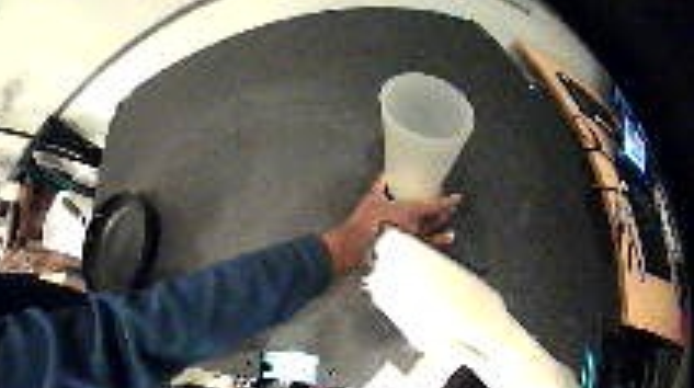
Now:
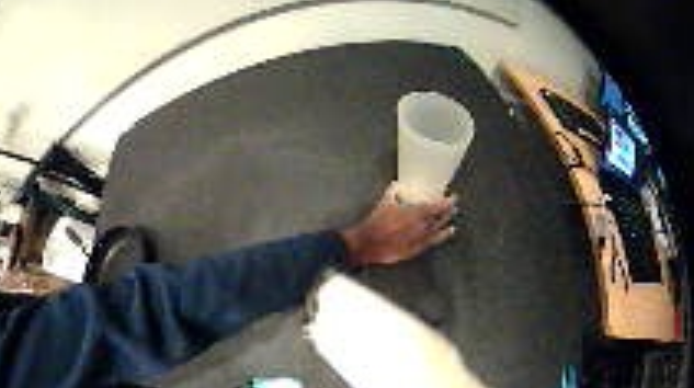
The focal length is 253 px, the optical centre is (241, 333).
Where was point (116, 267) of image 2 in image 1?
[116, 238]
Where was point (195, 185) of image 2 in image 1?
[199, 150]
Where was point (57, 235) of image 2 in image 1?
[56, 210]
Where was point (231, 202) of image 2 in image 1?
[238, 165]
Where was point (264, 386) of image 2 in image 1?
[277, 359]
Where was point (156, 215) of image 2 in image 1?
[157, 182]
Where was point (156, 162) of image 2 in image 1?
[156, 129]
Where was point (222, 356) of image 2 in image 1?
hidden
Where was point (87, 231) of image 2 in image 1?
[86, 204]
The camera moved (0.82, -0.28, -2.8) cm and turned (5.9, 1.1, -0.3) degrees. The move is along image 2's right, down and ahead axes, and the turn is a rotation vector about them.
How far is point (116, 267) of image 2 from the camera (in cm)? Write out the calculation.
In image 1: (116, 238)
Lens distortion: too large to triangulate
Estimated depth ≈ 63.1 cm
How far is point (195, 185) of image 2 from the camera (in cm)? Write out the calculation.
In image 1: (199, 150)
Lens distortion: too large to triangulate
Estimated depth ≈ 54.0 cm
